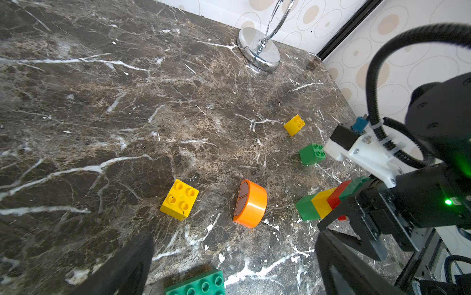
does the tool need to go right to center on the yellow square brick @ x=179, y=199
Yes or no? No.
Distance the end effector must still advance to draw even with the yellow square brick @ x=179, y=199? 8.2 cm.
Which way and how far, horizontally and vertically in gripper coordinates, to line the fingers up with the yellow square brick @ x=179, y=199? Left: 6.2 cm; down: 4.7 cm.
